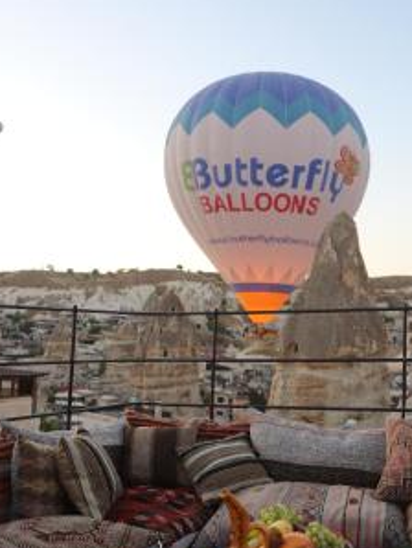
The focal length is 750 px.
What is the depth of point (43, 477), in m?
2.973
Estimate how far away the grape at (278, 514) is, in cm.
202.0
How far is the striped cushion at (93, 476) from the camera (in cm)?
304.9
